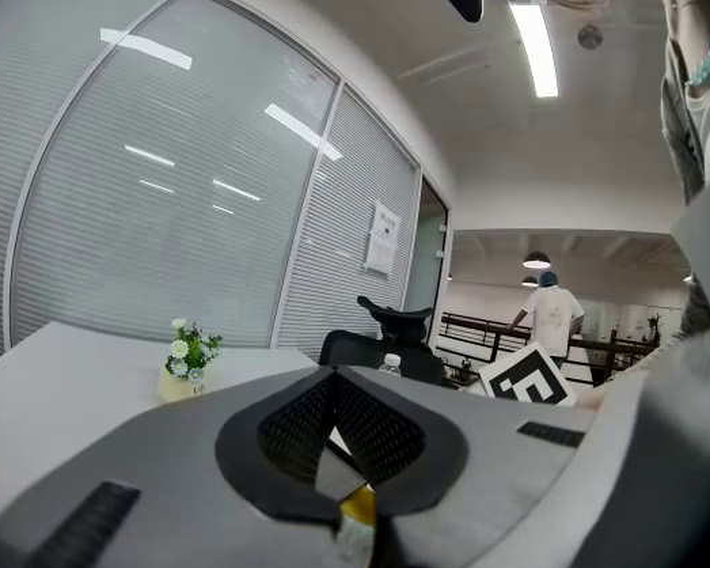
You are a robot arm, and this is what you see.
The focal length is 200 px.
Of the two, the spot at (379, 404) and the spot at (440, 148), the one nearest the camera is the spot at (379, 404).
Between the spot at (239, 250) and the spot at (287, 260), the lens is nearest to the spot at (239, 250).
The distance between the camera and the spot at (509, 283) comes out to 388.5 cm.
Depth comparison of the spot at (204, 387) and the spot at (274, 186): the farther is the spot at (274, 186).
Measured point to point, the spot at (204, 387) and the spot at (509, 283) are 504.7 cm apart.
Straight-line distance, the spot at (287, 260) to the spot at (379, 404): 92.1 cm.
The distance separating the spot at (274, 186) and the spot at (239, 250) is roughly 33.9 cm.
